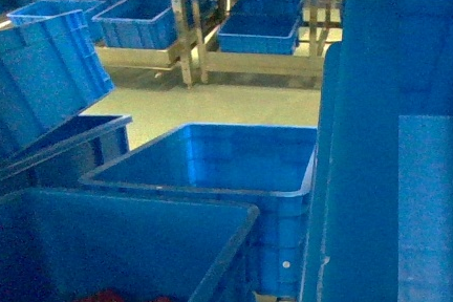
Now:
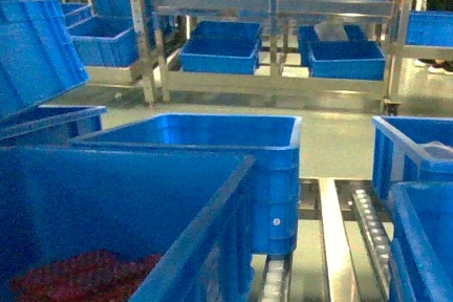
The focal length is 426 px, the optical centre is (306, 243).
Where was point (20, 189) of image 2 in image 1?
[33, 230]
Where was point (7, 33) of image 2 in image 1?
[27, 56]
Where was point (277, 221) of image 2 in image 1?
[286, 264]
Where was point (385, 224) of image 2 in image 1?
hidden
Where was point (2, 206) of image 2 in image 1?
[14, 251]
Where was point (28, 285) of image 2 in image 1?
out of view
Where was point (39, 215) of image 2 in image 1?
[52, 254]
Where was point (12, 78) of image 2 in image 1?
[32, 102]
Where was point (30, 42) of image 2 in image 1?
[52, 61]
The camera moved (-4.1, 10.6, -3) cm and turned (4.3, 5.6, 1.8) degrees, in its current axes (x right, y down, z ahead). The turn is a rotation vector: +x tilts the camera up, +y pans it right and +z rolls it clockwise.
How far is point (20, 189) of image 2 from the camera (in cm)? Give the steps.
Same point in image 1: (33, 230)
Lens distortion: small
With the camera's turn undone = (33, 230) rotated by (-4.3, -5.6, -1.8) degrees = (-30, 272)
Shift in y = 272 - 189 = 83 px
Pixels from centre = 272 - 243 = 29 px
Depth = (focal length * move down - pixels from centre * move ahead) / shift = (426 * 10.6 - 29 * (-3)) / 83 = (4515.6 - (-87)) / 83 = 4602.6 / 83 = 55.5 cm
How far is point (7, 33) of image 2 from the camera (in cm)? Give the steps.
Same point in image 1: (27, 56)
Lens distortion: small
With the camera's turn undone = (27, 56) rotated by (-4.3, -5.6, -1.8) degrees = (-33, 91)
Shift in y = 91 - 33 = 58 px
Pixels from centre = 91 - 243 = -152 px
Depth = (focal length * move down - pixels from centre * move ahead) / shift = (426 * 10.6 - (-152) * (-3)) / 58 = (4515.6 - 456) / 58 = 4059.6 / 58 = 70.0 cm
